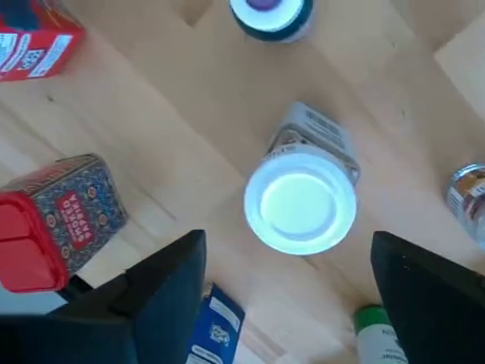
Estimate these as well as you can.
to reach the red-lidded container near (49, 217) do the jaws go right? no
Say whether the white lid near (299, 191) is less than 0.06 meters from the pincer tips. yes
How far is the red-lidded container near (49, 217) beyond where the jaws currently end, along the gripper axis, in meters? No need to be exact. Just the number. 0.09
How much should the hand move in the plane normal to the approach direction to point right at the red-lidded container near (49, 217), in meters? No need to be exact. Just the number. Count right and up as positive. -0.14, -0.03
